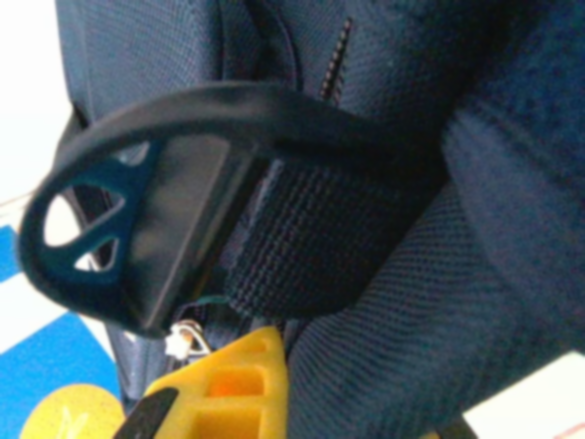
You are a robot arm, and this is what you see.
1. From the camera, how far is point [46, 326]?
64.5cm
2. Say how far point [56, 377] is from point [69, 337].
6.8cm
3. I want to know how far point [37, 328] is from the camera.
63.9cm
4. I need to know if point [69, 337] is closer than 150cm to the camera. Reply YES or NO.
YES
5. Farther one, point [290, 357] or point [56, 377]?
point [56, 377]
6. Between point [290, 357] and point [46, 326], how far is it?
74.2cm
